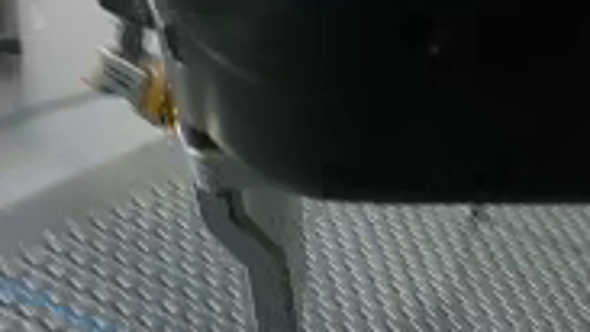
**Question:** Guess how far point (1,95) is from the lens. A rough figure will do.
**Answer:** ~242 cm

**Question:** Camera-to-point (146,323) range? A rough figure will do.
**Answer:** ~62 cm

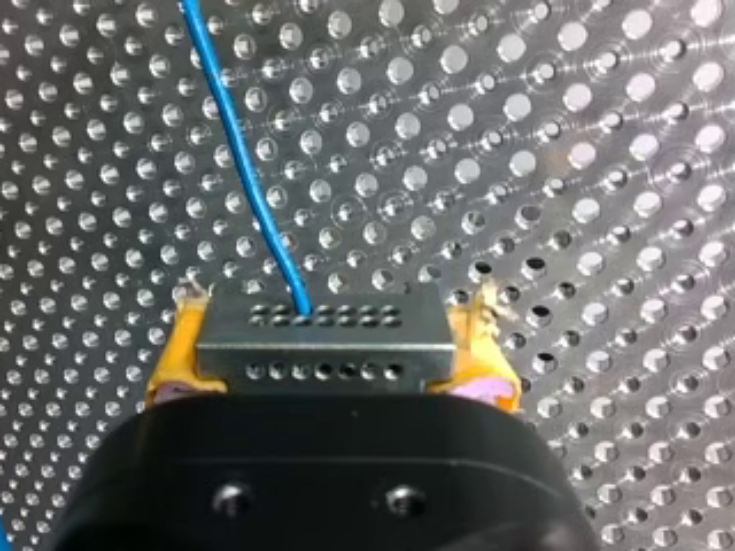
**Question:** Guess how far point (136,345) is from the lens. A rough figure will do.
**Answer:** ~34 cm

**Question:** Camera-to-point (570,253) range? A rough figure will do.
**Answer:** ~26 cm

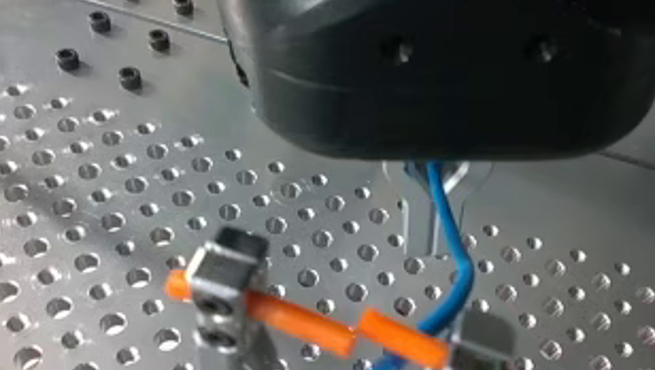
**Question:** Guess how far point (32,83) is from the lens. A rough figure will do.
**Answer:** ~31 cm

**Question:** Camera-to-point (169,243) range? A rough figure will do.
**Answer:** ~26 cm

